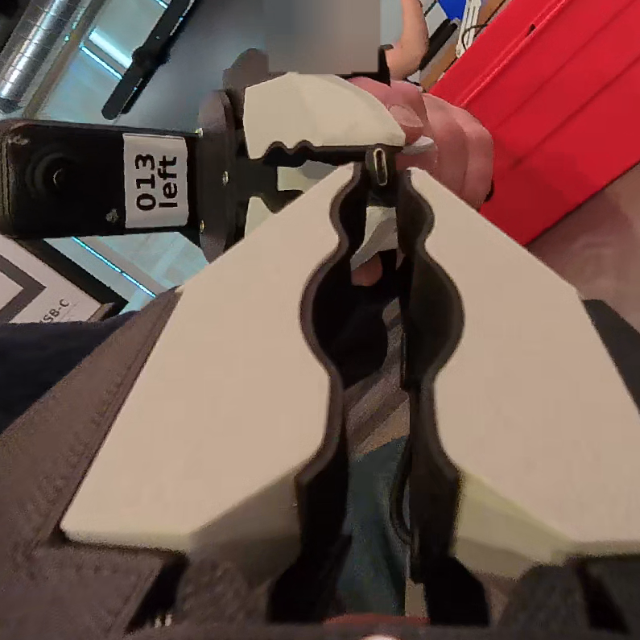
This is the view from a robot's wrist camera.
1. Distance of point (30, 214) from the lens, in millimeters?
roughly 245 mm
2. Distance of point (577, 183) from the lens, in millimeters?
roughly 380 mm
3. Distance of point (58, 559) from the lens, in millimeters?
roughly 68 mm
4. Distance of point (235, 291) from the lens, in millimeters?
roughly 98 mm
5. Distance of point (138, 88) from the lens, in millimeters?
roughly 3965 mm
